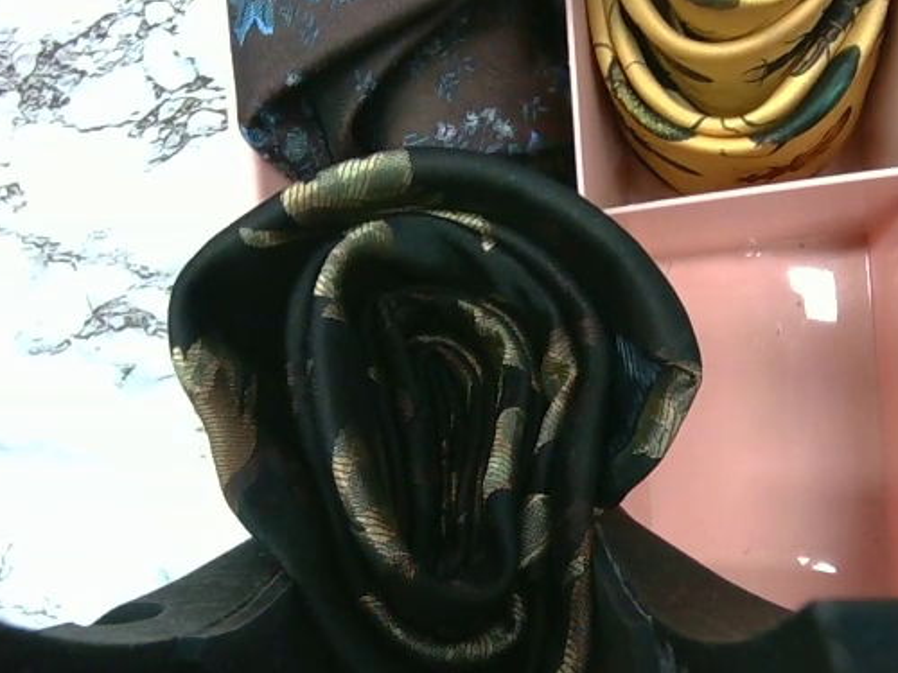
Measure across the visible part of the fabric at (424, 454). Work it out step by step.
Actual size ≈ 6.5 cm
Endpoints: (277, 554), (671, 288)
Size in pixels = √((671 − 277)² + (554 − 288)²) = 475 px
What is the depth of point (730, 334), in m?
0.19
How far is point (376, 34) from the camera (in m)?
0.12
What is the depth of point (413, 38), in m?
0.12
